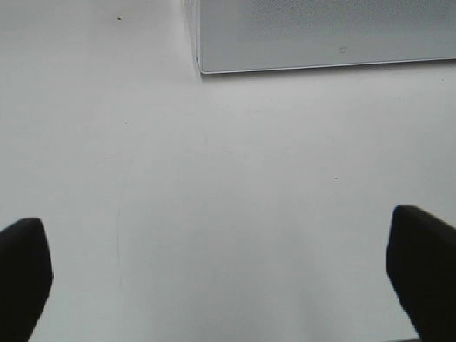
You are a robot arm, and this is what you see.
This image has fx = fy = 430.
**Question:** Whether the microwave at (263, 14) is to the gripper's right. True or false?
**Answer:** True.

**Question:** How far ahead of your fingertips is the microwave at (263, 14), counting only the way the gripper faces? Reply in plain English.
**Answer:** Ignoring sideways offset, the microwave at (263, 14) is ahead of the fingertips along the approach axis by 39.5 cm.

